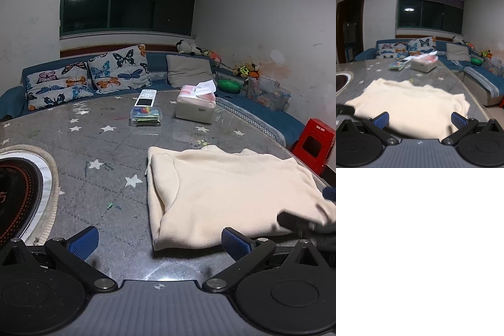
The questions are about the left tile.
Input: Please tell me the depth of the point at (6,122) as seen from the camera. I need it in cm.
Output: 37.8
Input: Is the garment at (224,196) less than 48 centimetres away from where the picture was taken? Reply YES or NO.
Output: YES
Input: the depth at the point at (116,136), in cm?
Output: 33.6
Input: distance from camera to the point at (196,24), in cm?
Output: 244.5
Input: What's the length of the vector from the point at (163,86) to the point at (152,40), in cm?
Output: 95.1
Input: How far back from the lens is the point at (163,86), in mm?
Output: 1889
